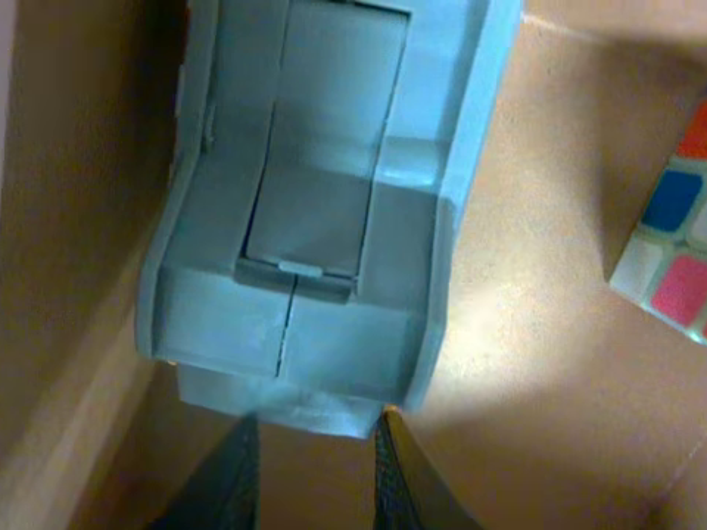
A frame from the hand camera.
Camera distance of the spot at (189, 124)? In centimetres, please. 8.0 cm
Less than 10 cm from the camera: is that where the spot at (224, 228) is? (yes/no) yes
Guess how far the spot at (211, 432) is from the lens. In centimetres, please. 16.6 cm
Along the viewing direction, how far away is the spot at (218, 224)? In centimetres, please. 7.8 cm
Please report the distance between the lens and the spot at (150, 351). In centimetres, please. 7.6 cm
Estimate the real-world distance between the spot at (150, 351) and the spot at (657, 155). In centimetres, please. 14.1 cm
